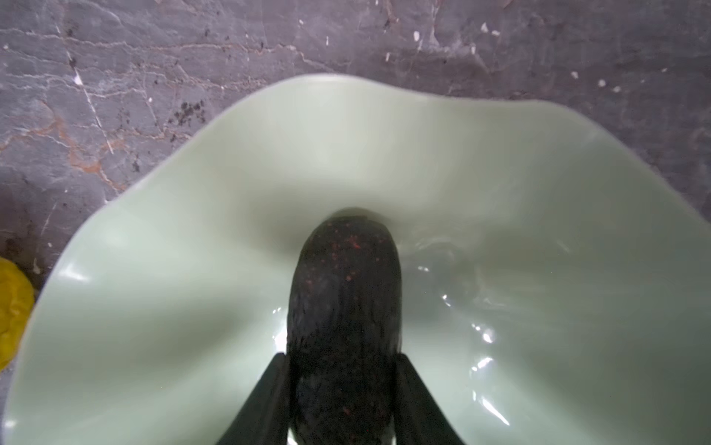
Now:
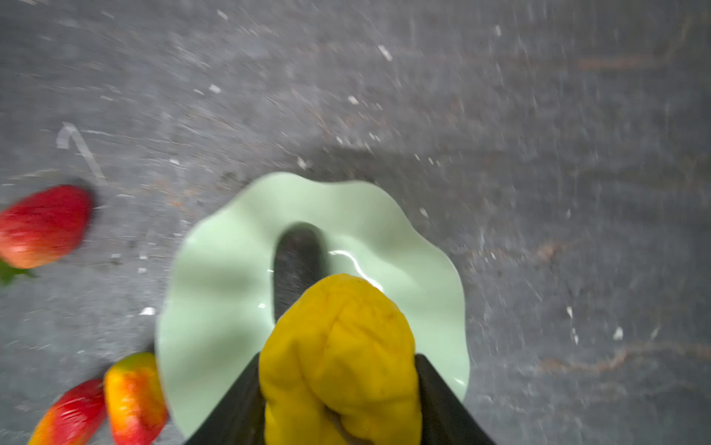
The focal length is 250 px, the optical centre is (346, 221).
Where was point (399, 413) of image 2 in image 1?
moved
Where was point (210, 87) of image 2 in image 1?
out of view
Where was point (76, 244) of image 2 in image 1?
out of view
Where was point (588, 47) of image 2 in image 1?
out of view
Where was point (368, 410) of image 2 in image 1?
moved
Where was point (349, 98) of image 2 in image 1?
out of view
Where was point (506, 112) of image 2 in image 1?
out of view
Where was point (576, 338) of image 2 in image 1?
out of view
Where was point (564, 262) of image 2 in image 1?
out of view
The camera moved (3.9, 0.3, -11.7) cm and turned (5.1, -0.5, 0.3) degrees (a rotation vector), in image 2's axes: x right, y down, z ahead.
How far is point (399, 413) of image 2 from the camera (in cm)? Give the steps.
Same point in image 1: it moved, so can't triangulate
Estimated depth ~ 7.3 cm
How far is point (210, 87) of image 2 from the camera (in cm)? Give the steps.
Same point in image 1: out of view, so can't triangulate
Estimated depth ~ 24.2 cm
